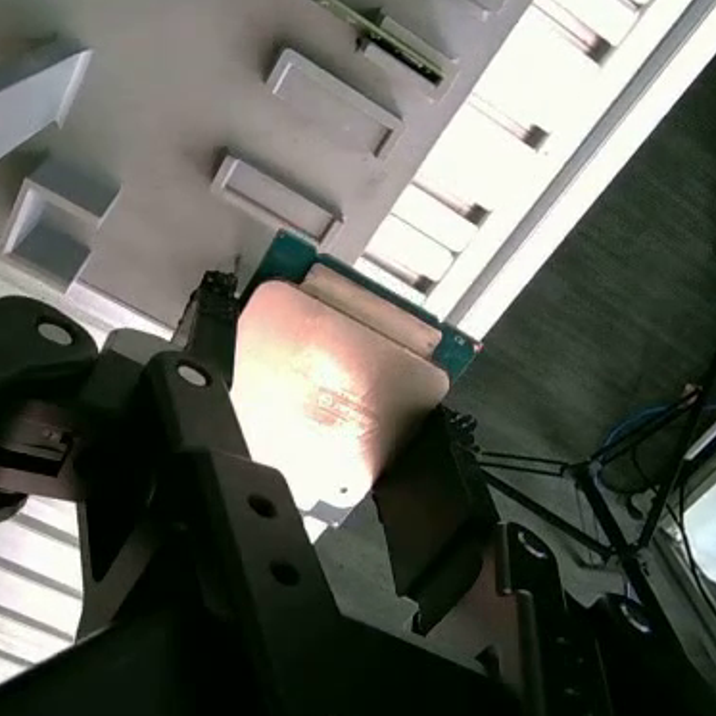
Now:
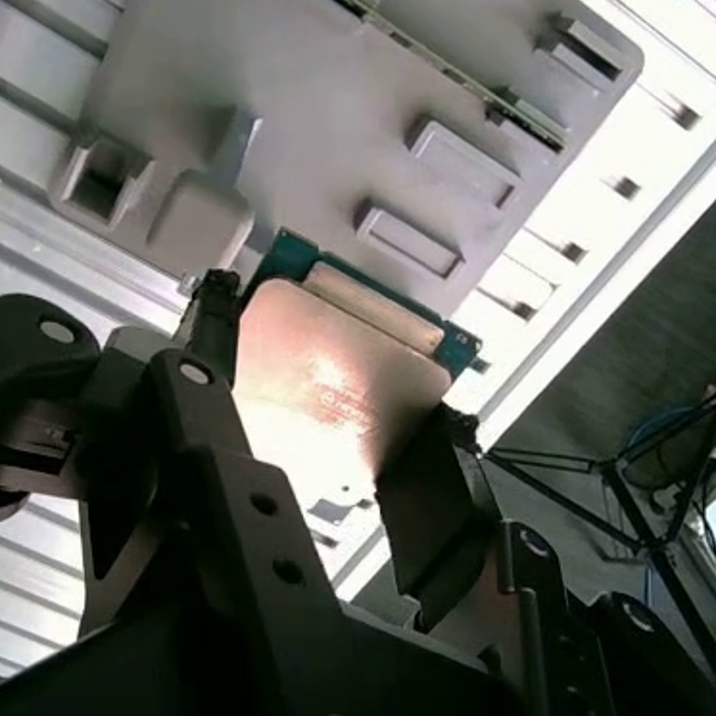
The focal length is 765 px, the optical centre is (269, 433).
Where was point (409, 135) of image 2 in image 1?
[267, 68]
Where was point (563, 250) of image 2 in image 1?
[465, 212]
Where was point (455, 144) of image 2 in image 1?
[319, 78]
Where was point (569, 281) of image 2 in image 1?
[471, 247]
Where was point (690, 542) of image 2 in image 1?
[666, 547]
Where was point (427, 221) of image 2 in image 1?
[297, 175]
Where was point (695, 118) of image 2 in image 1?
[609, 49]
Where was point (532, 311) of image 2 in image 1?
[432, 285]
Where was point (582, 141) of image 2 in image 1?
[474, 75]
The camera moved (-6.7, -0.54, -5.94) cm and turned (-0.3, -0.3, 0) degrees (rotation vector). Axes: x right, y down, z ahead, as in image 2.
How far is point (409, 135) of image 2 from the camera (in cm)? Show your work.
In image 1: (267, 68)
Lens distortion: small
With the camera's turn undone = (267, 68) rotated by (0.3, 0.3, 0) degrees = (271, 63)
Disparity in x = 271 - 409 = -138 px
Pixels from centre = 271 - 269 = 2 px
Depth = (focal length * move right - pixels from centre * move ahead) / disparity = (765 * (-6.7) - 2 * (-5.94)) / (-138) = (-5125.5 - (-11.88)) / (-138) = -5113.62 / (-138) = 37.1 cm
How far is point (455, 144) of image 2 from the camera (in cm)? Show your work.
In image 1: (319, 78)
Lens distortion: small
With the camera's turn undone = (319, 78) rotated by (0.3, 0.3, 0) degrees = (323, 73)
Disparity in x = 323 - 455 = -132 px
Pixels from centre = 323 - 269 = 54 px
Depth = (focal length * move right - pixels from centre * move ahead) / disparity = (765 * (-6.7) - 54 * (-5.94)) / (-132) = (-5125.5 - (-320.76)) / (-132) = -4804.74 / (-132) = 36.4 cm
